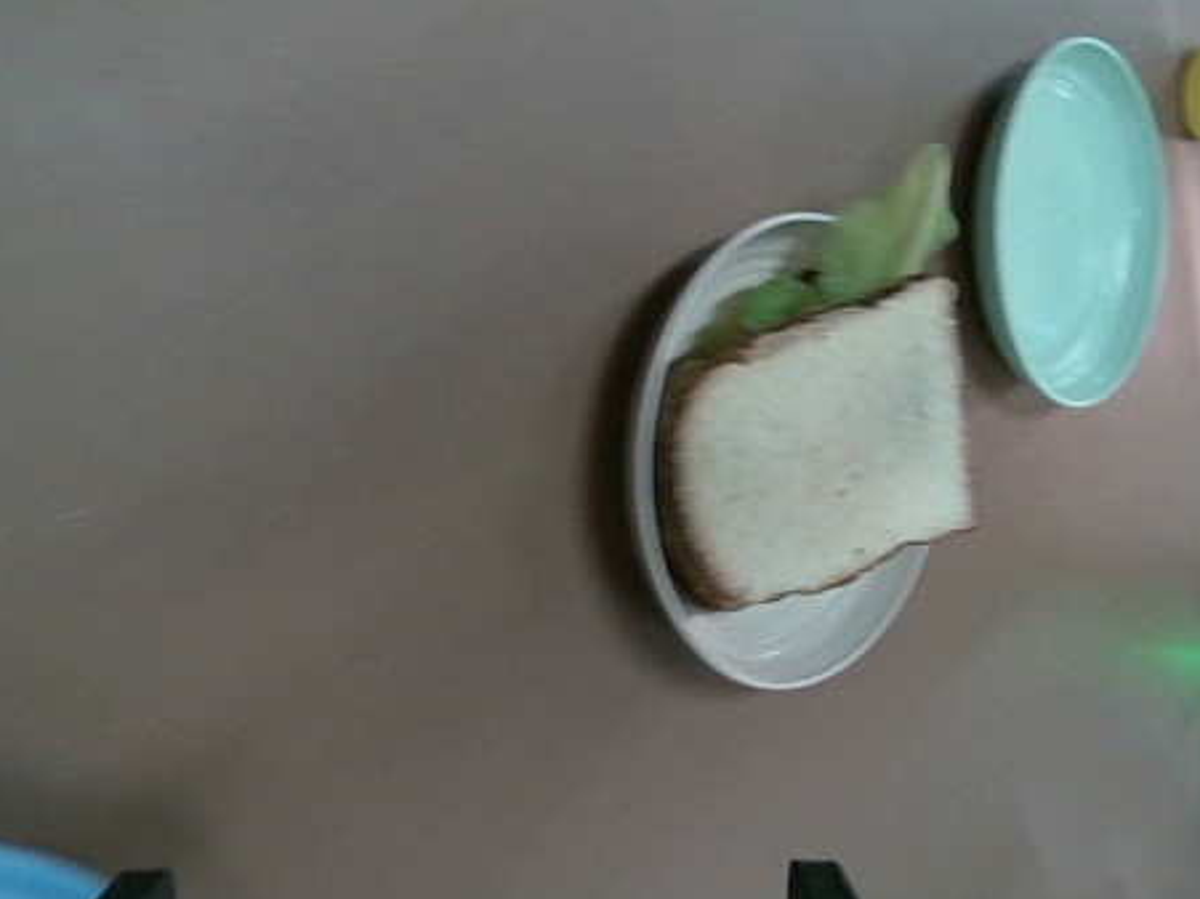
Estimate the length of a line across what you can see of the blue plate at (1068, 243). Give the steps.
Real size: about 19.4 cm
Edges: (1070, 38), (1070, 405)
Size in pixels = 405 - 38 = 367 px
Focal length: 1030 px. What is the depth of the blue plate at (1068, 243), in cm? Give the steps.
Depth = focal length * real size / size in pixels = 1030 * 19.4 / 367 = 54.4 cm
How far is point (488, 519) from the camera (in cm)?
36.4
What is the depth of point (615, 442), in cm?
39.9
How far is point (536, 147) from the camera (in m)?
0.363
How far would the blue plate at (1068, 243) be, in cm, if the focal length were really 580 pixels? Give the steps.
Depth = focal length * real size / size in pixels = 580 * 19.4 / 367 = 30.7 cm
